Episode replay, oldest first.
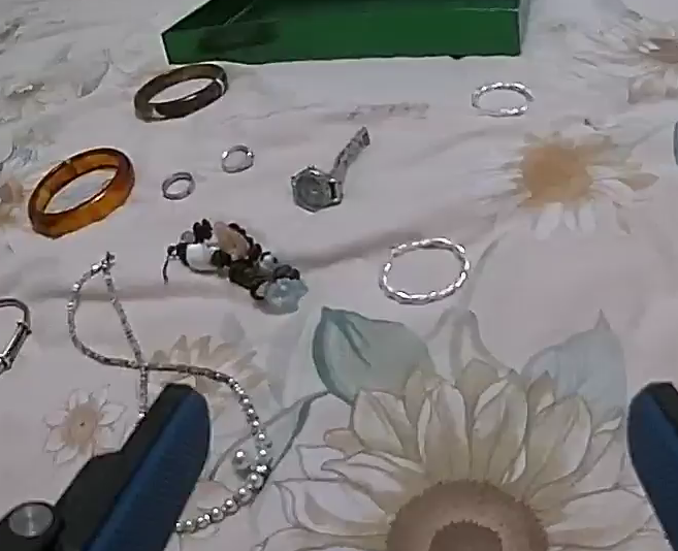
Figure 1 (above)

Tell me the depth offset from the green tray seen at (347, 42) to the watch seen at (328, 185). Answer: -12.4 cm
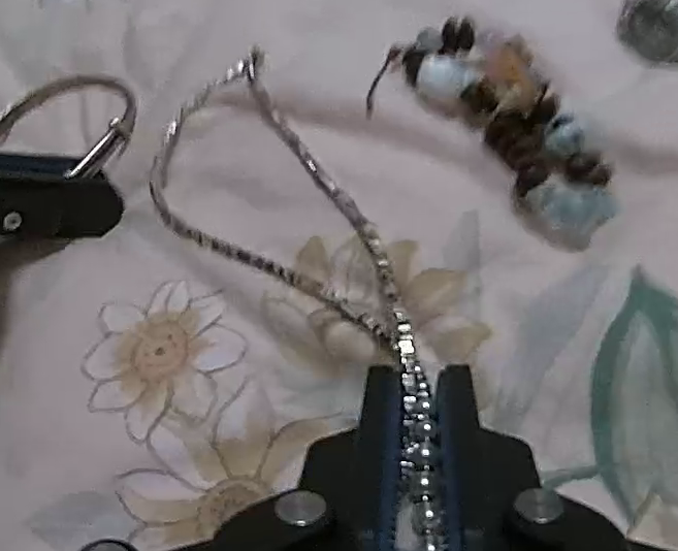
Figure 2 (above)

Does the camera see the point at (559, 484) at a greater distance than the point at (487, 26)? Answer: No
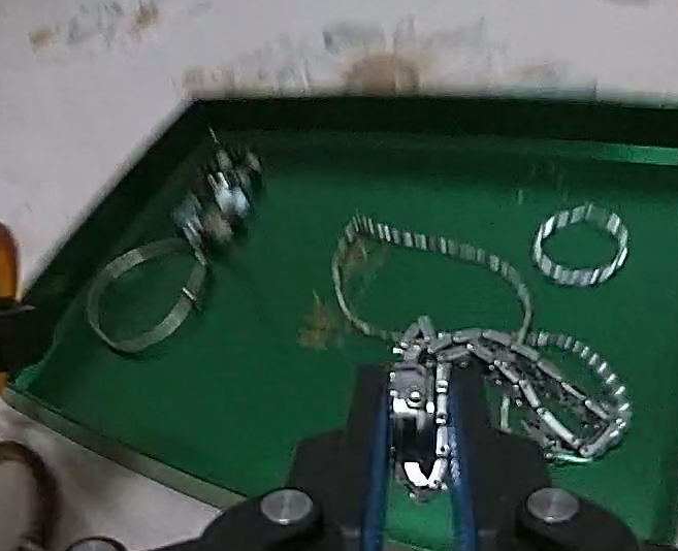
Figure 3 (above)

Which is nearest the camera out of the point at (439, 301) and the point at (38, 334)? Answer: The point at (38, 334)
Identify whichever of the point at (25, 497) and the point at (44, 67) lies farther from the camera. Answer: The point at (44, 67)
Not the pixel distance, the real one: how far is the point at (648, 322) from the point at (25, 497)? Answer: 26.9 cm
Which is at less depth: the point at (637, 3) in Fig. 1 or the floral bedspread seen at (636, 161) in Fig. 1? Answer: The floral bedspread seen at (636, 161) in Fig. 1
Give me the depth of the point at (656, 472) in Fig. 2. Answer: 10.1 cm
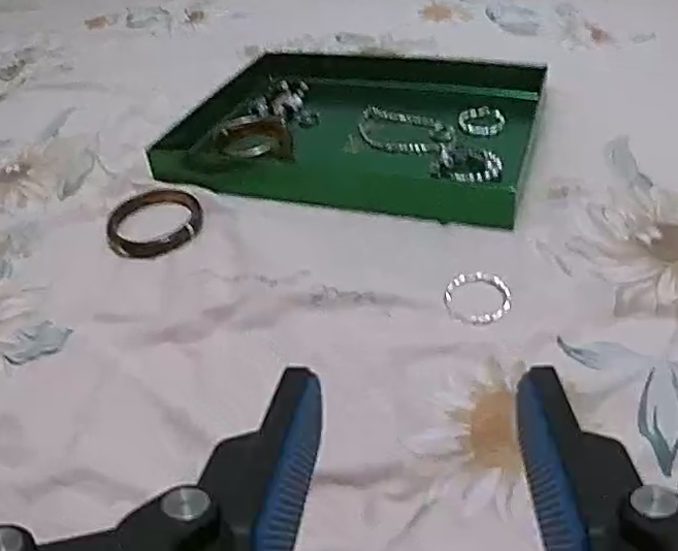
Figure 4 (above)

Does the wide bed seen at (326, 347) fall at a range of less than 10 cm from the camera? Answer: No
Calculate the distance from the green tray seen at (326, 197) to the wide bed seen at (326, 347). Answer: 13.8 cm
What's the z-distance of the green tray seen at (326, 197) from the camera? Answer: 45.4 cm
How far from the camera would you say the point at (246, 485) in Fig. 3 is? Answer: 22.7 cm
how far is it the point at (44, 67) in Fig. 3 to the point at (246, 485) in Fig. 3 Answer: 55.6 cm
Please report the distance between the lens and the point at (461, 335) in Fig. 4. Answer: 34.6 cm
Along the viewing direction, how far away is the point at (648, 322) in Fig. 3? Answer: 21.8 cm
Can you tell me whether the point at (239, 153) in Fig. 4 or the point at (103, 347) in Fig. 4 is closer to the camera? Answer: The point at (103, 347) in Fig. 4
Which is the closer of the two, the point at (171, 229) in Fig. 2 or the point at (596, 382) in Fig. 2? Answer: The point at (596, 382) in Fig. 2
